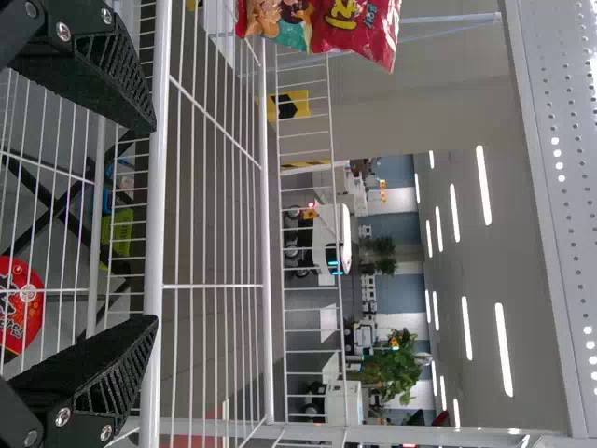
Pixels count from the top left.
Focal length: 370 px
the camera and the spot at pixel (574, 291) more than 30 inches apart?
No.

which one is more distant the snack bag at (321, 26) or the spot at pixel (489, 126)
spot at pixel (489, 126)

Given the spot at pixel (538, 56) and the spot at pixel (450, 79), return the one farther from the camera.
spot at pixel (450, 79)

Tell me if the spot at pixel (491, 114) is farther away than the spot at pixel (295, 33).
Yes.

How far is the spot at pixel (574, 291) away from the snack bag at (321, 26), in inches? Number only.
17.7

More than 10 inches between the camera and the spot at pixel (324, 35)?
Yes.

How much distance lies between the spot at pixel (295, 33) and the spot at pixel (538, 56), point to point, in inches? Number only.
12.5

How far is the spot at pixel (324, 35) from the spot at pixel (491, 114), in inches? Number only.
62.3

